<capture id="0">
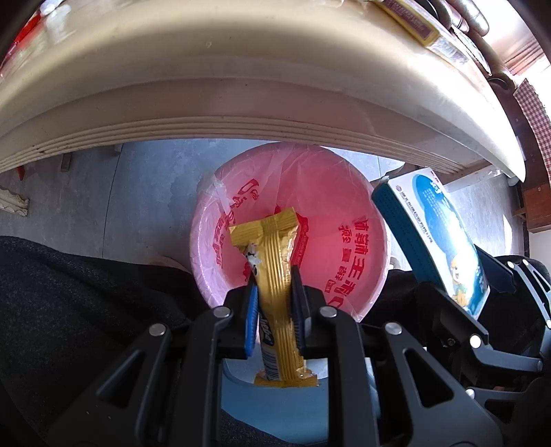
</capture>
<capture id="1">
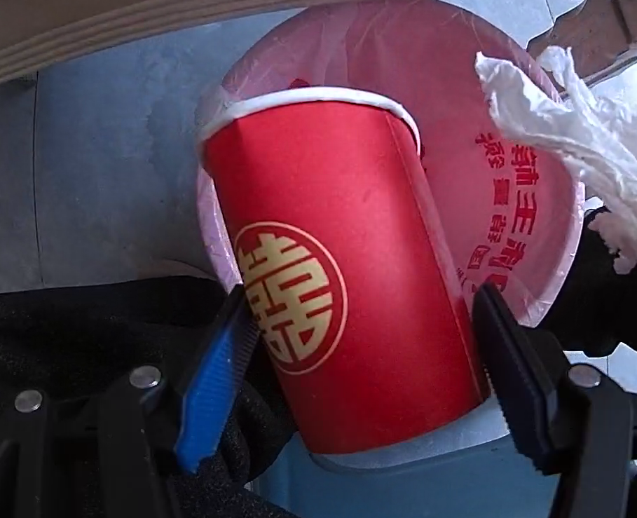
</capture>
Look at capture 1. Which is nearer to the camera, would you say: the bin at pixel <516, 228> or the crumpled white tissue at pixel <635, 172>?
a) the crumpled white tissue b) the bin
a

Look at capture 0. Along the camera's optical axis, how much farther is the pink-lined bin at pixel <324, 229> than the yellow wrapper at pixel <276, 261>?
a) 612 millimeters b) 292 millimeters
b

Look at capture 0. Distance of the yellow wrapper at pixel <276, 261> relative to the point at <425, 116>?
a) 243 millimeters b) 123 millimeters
b

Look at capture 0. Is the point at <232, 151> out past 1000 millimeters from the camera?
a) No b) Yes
a

